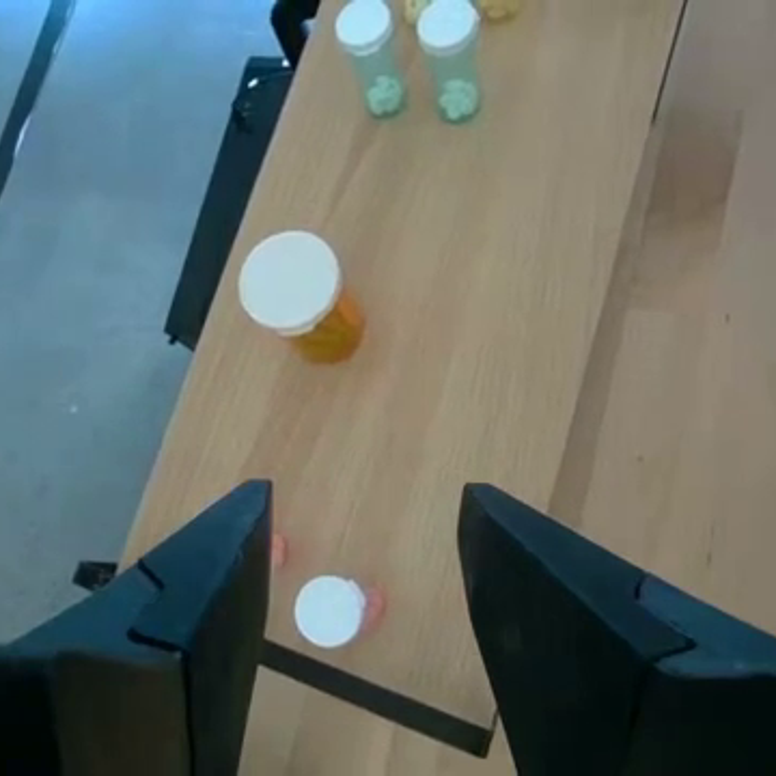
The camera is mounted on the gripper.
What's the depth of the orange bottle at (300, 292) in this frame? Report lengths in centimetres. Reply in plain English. From the lens, the orange bottle at (300, 292) is about 29.0 cm away.
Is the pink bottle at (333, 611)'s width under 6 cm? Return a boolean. true
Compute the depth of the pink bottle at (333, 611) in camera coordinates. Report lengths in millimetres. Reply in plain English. In this image, the depth of the pink bottle at (333, 611) is roughly 274 mm.
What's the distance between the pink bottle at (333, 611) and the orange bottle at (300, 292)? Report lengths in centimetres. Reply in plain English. The pink bottle at (333, 611) and the orange bottle at (300, 292) sit about 12.9 cm from each other.
